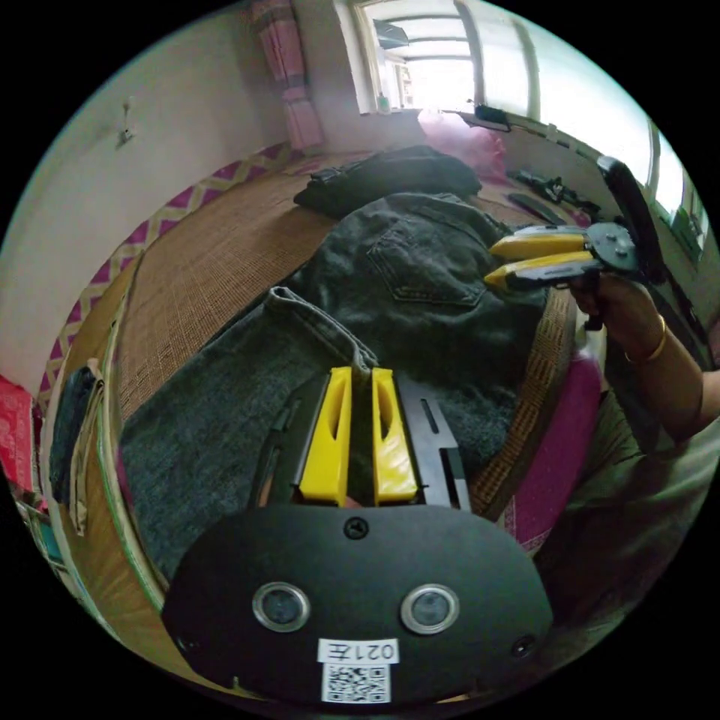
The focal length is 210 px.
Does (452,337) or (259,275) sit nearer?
(452,337)

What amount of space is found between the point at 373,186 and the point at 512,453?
545 mm

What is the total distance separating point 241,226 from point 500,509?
2.866 feet

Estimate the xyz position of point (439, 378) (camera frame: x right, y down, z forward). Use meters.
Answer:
(0.075, 0.011, 0.200)

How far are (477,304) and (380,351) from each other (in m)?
0.128

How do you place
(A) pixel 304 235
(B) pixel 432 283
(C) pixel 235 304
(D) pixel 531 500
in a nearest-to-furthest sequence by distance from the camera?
1. (D) pixel 531 500
2. (B) pixel 432 283
3. (C) pixel 235 304
4. (A) pixel 304 235

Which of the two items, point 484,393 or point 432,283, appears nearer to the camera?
point 484,393

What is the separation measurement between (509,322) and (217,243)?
2.508 ft

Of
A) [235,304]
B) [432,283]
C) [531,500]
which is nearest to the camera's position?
[531,500]

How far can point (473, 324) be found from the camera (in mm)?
210

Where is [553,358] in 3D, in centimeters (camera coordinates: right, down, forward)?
(23.8, -1.0, 20.1)

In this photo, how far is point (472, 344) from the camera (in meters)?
0.203

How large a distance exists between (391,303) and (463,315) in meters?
0.084

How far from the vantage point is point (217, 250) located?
0.471m

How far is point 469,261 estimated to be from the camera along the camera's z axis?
25.4 cm

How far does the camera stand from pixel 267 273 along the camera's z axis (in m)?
0.353

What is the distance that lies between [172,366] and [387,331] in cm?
35.4

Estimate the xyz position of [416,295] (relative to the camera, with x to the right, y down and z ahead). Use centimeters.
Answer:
(6.4, -8.6, 24.1)

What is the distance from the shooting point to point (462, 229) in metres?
0.281

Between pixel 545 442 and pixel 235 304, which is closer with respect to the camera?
pixel 545 442

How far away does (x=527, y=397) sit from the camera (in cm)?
18.8

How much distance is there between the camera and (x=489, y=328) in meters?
0.205

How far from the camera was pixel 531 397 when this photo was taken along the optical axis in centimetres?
18.7
